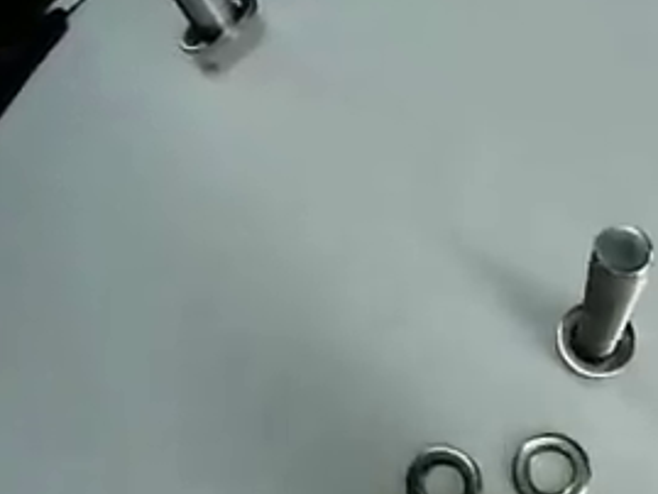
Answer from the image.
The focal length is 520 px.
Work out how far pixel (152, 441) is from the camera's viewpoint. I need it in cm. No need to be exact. Depth: 15 centimetres.
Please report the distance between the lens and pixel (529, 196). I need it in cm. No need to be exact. Close to 14 centimetres.
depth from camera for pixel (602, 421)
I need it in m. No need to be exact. Somewhere near 0.10 metres.
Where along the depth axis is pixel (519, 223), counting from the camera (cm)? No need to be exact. About 13 centimetres.
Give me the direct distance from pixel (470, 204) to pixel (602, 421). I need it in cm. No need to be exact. Around 7 centimetres.
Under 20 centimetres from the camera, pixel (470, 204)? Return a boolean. True
